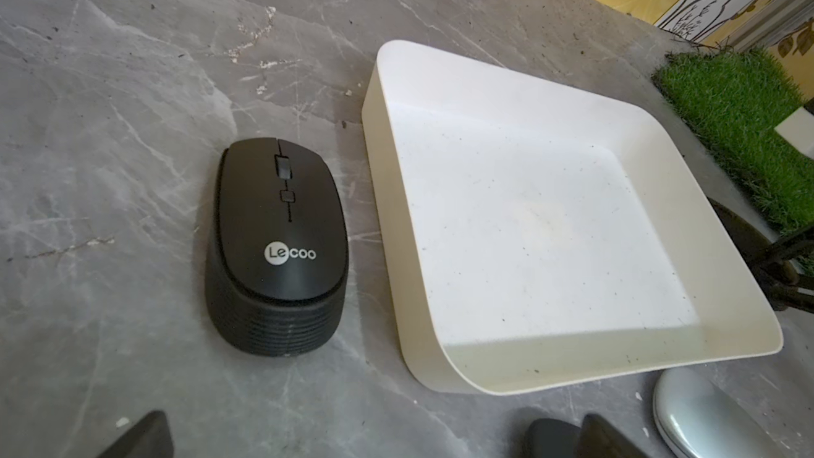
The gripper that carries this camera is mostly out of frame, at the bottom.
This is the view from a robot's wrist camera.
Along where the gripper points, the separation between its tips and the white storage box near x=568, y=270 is 16.3cm.
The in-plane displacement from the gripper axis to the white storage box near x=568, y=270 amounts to 13.4cm right and 7.3cm down.
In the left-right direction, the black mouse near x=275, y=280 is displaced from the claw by 3.4cm left.
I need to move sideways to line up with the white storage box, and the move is 13.4cm right.
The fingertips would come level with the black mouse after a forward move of 6.5cm.
